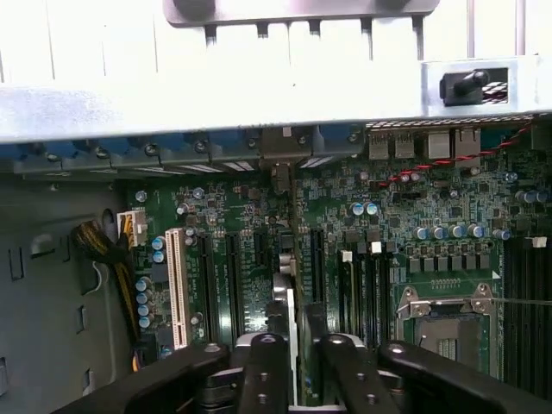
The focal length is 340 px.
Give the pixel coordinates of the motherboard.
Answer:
(414, 216)

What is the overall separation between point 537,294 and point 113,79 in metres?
0.30

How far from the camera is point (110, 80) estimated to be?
9.4cm

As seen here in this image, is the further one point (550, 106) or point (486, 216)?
point (486, 216)

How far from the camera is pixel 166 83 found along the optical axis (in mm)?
94

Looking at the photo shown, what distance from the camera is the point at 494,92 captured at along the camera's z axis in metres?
0.10

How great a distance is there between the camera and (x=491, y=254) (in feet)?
0.82

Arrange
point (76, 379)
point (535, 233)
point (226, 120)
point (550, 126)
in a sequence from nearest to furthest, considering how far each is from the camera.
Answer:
point (226, 120) → point (76, 379) → point (550, 126) → point (535, 233)

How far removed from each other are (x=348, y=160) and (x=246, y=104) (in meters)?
0.16

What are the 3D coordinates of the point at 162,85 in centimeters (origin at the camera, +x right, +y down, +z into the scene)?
(-3.1, -3.5, 9.4)

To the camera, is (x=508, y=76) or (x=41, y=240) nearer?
(x=508, y=76)

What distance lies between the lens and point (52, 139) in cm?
9.6

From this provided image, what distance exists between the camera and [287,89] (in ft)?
0.31

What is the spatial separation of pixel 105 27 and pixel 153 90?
0.698 ft

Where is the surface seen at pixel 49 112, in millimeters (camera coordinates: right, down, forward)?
(-63, -28, 94)

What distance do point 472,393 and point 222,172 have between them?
0.18 meters

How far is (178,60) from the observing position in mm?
255

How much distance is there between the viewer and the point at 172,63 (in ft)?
0.84
